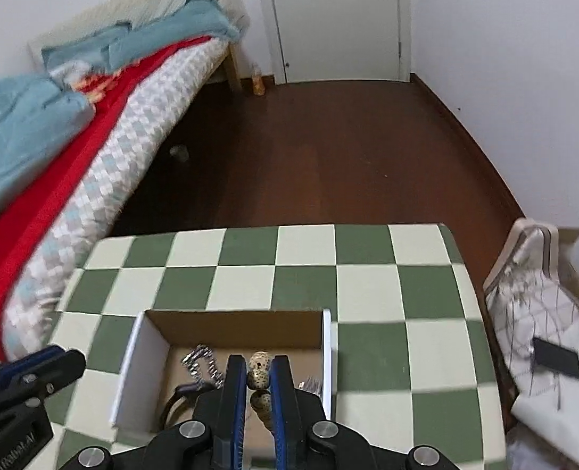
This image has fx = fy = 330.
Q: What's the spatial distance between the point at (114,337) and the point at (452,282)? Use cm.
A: approx. 41.9 centimetres
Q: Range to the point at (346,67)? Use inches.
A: approx. 78.8 inches
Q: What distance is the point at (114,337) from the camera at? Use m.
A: approx. 0.346 metres
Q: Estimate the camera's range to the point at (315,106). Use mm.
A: approx. 1776 millimetres
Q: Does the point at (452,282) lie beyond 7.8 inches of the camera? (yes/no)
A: yes
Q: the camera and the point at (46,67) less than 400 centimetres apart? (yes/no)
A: yes
